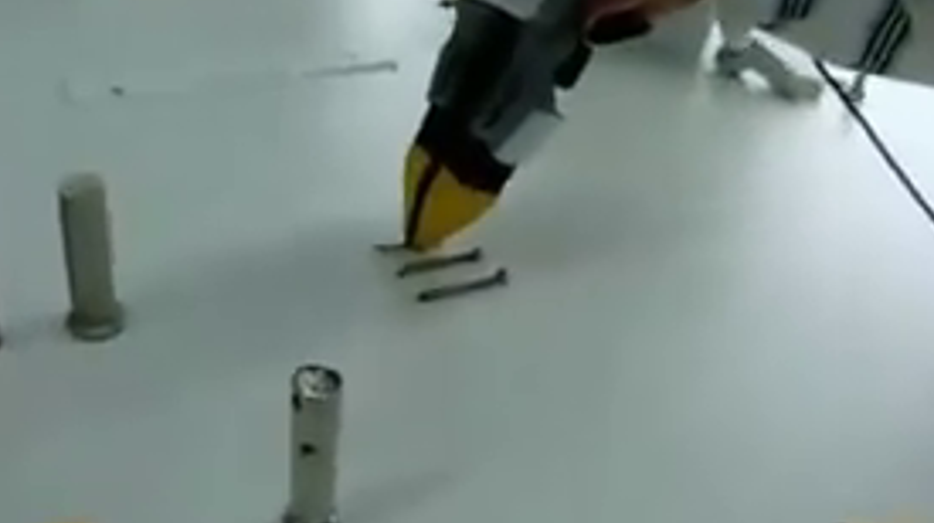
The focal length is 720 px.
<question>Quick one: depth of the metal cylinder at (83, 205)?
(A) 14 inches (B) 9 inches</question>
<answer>B</answer>
